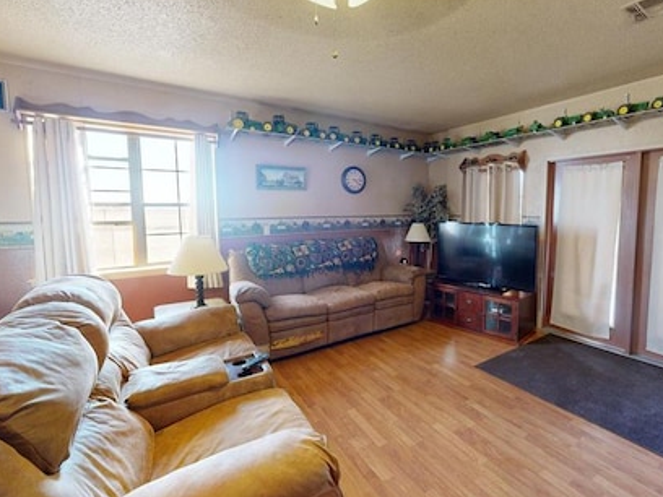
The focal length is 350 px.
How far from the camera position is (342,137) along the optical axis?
394 centimetres

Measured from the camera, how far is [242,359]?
214 cm

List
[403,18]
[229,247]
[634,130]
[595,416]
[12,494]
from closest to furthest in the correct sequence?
[12,494]
[403,18]
[595,416]
[634,130]
[229,247]

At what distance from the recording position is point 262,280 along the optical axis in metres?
3.70

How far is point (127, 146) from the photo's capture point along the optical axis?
3472mm

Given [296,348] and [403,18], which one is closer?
[403,18]

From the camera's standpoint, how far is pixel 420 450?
1938 mm

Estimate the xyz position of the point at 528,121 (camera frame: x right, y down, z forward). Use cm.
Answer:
(217, -139, 336)

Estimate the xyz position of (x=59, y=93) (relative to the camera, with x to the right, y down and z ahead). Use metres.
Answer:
(-2.04, -1.22, 3.14)

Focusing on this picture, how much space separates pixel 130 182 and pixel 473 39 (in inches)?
123

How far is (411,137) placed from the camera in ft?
15.4

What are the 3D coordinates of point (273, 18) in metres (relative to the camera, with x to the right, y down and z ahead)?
(-0.29, -1.30, 2.01)

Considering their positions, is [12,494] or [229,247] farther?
[229,247]

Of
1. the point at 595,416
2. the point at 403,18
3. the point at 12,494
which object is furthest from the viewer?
the point at 595,416

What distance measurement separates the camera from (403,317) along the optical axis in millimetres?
3848

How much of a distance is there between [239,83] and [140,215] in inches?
59.1

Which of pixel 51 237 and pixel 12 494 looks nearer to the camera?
pixel 12 494

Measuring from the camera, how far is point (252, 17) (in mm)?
2013

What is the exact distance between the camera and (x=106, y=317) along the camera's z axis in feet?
6.59

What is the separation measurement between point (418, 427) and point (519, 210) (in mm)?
2638

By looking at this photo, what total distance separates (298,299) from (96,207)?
1.87 metres

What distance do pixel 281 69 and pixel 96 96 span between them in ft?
5.19

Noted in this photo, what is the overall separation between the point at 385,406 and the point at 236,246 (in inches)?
87.8
